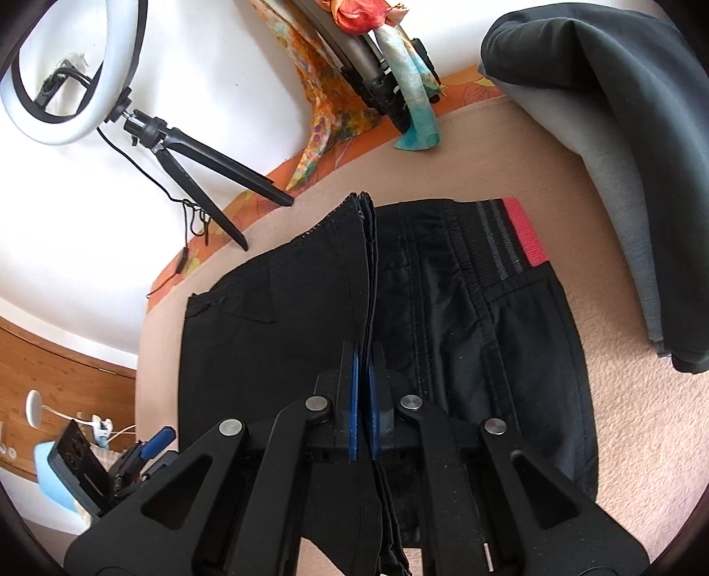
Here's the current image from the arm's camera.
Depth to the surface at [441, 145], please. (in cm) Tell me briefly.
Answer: The camera is separated from the surface at [441, 145] by 20 centimetres.
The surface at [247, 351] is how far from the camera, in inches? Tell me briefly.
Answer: From the viewpoint of this photo, the surface at [247, 351] is 9 inches away.
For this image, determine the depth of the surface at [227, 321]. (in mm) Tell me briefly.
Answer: In camera coordinates, the surface at [227, 321] has a depth of 261 millimetres.
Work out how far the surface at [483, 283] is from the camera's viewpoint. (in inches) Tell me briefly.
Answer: From the lens, the surface at [483, 283] is about 5 inches away.
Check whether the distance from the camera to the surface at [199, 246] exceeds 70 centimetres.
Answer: Nope.
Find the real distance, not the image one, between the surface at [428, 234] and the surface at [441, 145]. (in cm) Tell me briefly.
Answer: Between the surface at [428, 234] and the surface at [441, 145], the distance is 10 centimetres.
